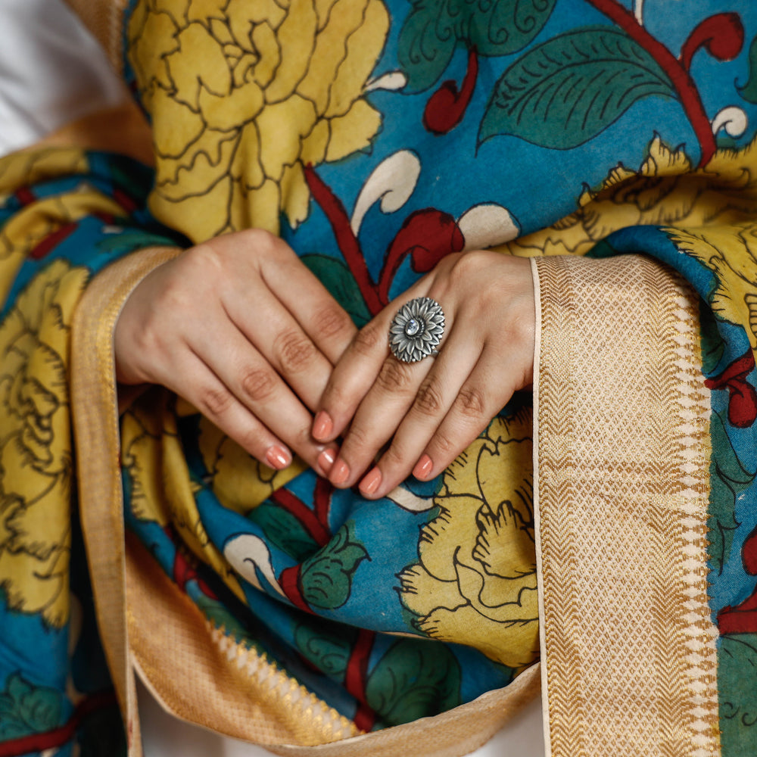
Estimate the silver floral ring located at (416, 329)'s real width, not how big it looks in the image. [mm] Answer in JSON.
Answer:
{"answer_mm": 25}
